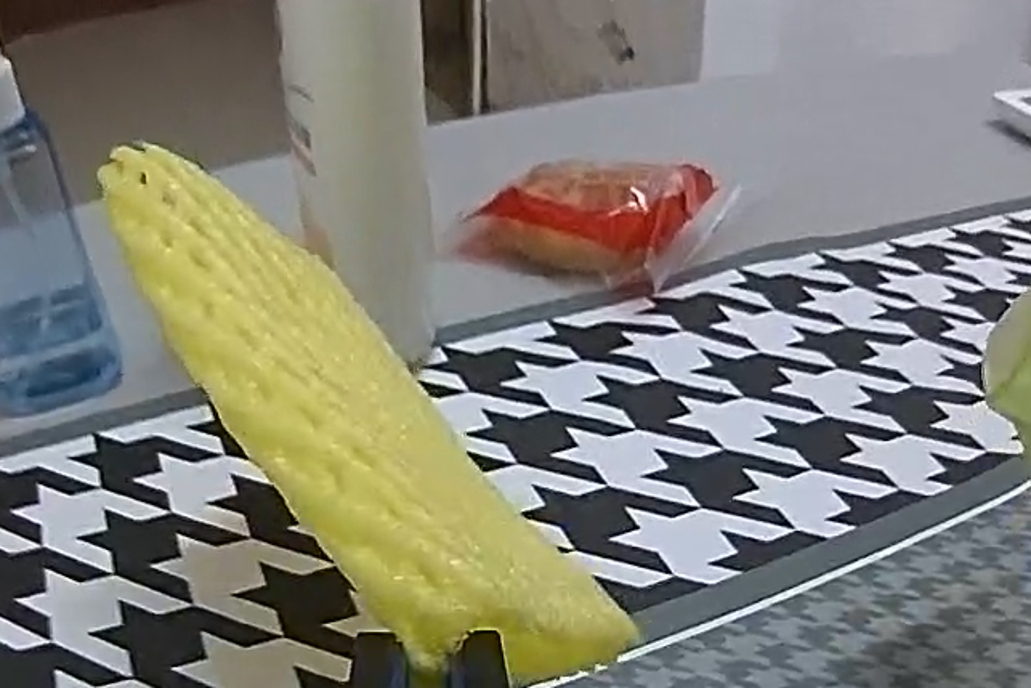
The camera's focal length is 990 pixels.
**Relative to the blue spray bottle located at (45, 327), is the camera's pointing error a rightward one?
(A) no
(B) yes**
(B) yes

**Starting from the centre of the picture, which direction leads away from the blue spray bottle located at (45, 327), right or left?
(A) left
(B) right**
(B) right

